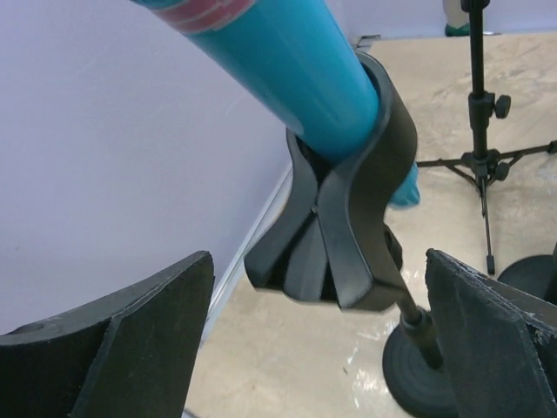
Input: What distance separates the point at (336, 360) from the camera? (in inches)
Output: It's roughly 16.4 in from the lens.
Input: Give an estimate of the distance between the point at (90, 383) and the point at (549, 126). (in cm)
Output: They're about 56.6 cm apart.
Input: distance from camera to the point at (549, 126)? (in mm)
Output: Around 459 mm.
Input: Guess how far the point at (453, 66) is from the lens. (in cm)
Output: Maybe 59.9 cm.
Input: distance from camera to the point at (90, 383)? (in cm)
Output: That's 7.4 cm.
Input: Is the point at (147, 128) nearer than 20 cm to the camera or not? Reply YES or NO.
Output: NO
